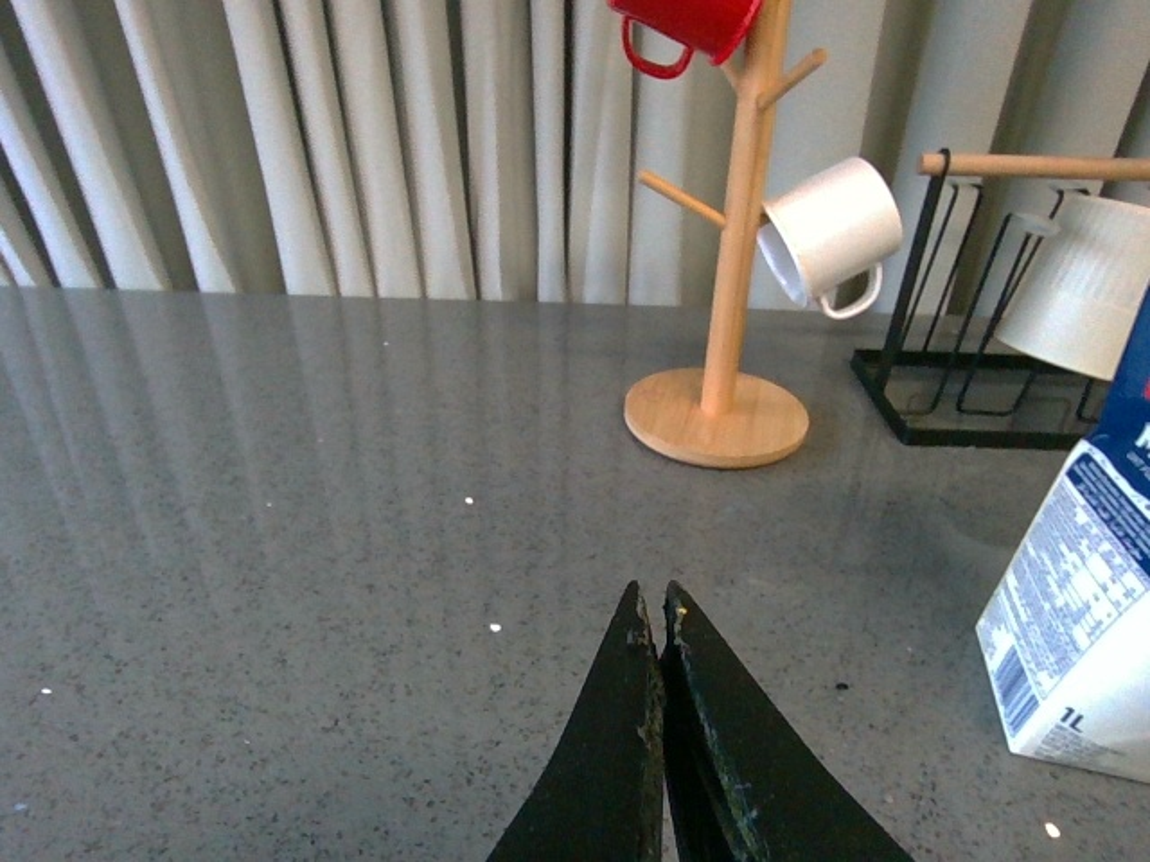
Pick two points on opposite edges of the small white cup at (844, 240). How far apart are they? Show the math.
Actual size: about 8.5 cm
Endpoints: (775, 277), (897, 212)
Size in pixels = sqrt((897 - 775)^2 + (277 - 212)^2) = 138 px
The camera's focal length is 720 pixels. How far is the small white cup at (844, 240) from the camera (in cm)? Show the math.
Distance = focal length * actual size / size in pixels = 720 * 8.5 / 138 = 44.3 cm
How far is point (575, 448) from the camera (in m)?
0.477
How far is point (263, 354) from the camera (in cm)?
58.9
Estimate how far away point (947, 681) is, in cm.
31.6
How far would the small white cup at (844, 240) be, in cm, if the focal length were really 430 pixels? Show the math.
Distance = focal length * actual size / size in pixels = 430 * 8.5 / 138 = 26.5 cm
